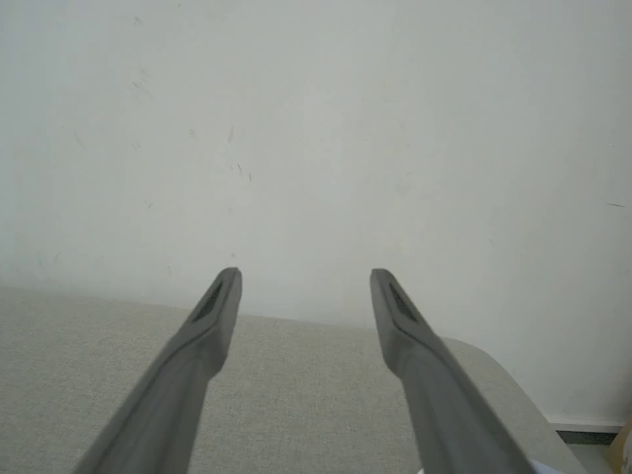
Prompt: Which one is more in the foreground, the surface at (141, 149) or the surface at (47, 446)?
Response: It's the surface at (47, 446).

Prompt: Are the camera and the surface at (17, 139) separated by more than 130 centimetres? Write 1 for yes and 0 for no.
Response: 0

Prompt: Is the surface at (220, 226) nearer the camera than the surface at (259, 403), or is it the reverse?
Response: The surface at (259, 403), it seems.

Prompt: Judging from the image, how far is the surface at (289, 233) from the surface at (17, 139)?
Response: Best guess: 50.1 centimetres.

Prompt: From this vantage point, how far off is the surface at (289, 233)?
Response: Estimated at 59.5 centimetres.

